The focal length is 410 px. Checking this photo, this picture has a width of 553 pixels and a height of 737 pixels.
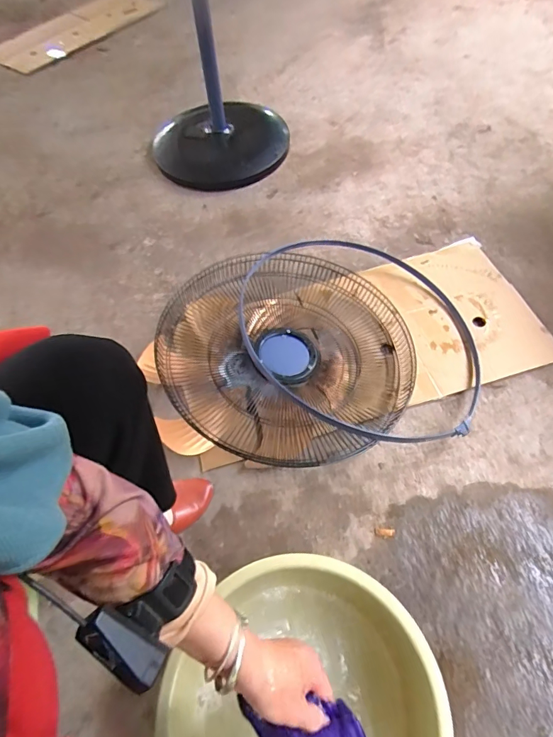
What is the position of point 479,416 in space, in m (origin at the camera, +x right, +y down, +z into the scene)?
(0.369, 0.087, 0.745)

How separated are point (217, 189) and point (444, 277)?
0.592m

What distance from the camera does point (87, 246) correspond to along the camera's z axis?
101.1 centimetres

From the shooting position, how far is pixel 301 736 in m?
0.378

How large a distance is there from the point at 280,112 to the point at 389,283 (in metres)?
0.690

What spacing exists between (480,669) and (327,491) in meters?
0.311

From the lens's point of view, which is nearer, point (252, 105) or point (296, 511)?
point (296, 511)

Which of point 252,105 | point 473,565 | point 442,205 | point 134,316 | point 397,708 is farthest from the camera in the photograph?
point 252,105

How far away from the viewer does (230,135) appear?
3.488 feet

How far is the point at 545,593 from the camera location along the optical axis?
1.980 ft

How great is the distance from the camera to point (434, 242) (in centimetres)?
96.1

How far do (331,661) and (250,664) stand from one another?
0.800 feet

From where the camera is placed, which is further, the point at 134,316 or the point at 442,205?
the point at 442,205

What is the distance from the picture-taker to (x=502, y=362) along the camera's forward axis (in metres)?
0.787

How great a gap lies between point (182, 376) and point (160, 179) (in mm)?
588

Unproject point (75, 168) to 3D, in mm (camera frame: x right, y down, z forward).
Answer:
(-516, -511, 1060)

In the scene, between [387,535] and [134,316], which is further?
[134,316]

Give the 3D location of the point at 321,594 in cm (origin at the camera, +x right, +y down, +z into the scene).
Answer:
(6.4, 31.9, 57.6)

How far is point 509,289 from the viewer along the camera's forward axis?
0.874 m

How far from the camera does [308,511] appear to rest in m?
0.677

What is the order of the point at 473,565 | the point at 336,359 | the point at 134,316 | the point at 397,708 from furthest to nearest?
the point at 134,316, the point at 336,359, the point at 473,565, the point at 397,708

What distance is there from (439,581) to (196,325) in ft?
1.950

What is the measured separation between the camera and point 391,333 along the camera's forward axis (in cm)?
82.2
